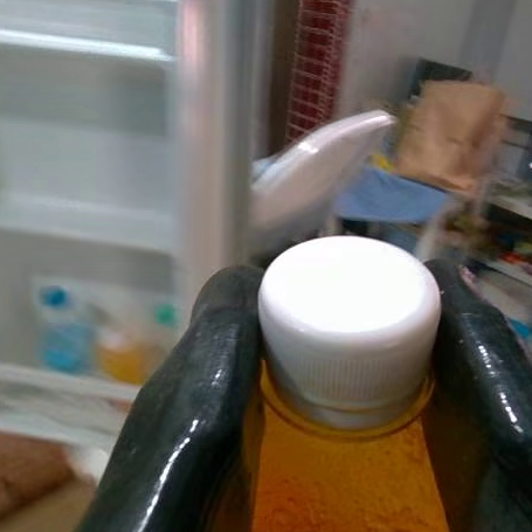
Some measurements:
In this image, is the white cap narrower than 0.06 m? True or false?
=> true
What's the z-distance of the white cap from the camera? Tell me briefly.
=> About 0.068 m.
